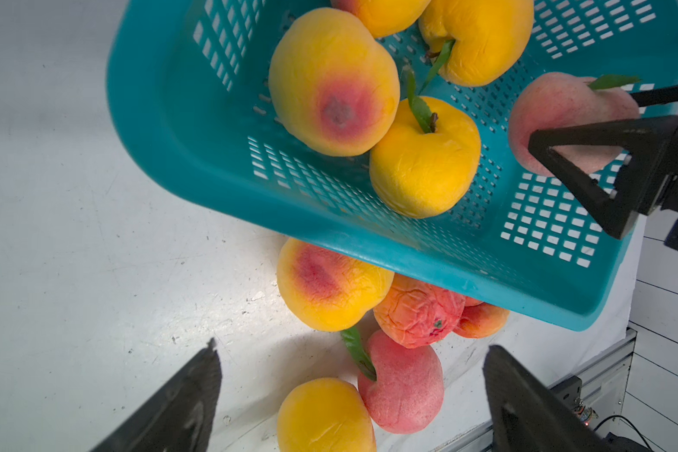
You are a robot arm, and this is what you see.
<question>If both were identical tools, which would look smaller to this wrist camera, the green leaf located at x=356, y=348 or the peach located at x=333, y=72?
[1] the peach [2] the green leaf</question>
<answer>2</answer>
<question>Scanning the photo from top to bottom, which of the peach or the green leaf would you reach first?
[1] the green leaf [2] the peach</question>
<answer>2</answer>
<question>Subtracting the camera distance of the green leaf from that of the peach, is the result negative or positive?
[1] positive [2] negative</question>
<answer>2</answer>
